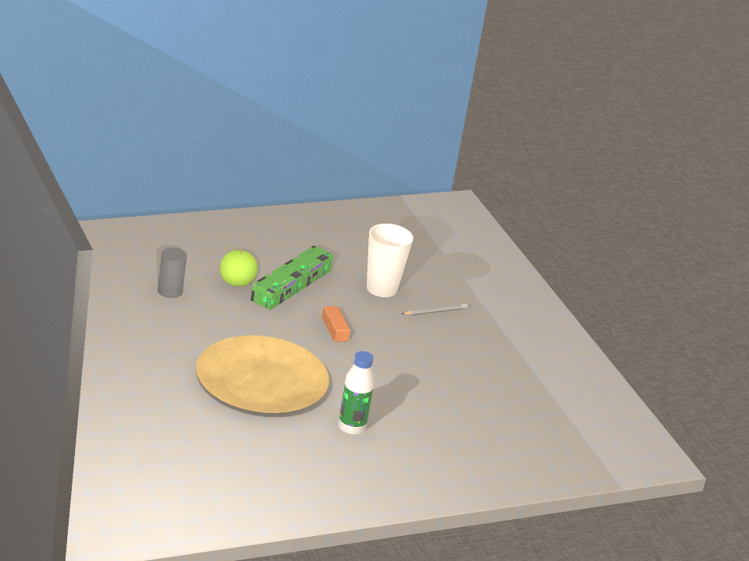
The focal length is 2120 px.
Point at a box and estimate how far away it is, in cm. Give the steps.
Position in the image: (291, 277)
Endpoints: (283, 264), (300, 290)
Apparent size = sqrt((300 - 283)**2 + (290 - 264)**2) = 31 px
Actual size ~ 5.4 cm
Distance = focal length * actual size / apparent size = 2120 * 5.4 / 31 = 369.3 cm
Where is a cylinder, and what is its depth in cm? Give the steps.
Position in the image: (172, 273)
Endpoints: (169, 297), (174, 248)
Apparent size = sqrt((174 - 169)**2 + (297 - 248)**2) = 49 px
Actual size ~ 8.6 cm
Distance = focal length * actual size / apparent size = 2120 * 8.6 / 49 = 372.1 cm
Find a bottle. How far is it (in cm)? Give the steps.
Position in the image: (357, 395)
Endpoints: (344, 390), (372, 395)
Apparent size = sqrt((372 - 344)**2 + (395 - 390)**2) = 28 px
Actual size ~ 4.5 cm
Distance = focal length * actual size / apparent size = 2120 * 4.5 / 28 = 340.7 cm
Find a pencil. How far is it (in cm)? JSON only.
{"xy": [437, 309], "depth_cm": 377.4}
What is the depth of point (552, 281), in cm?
515.6
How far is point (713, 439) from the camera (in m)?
4.69
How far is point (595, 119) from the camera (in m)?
5.93
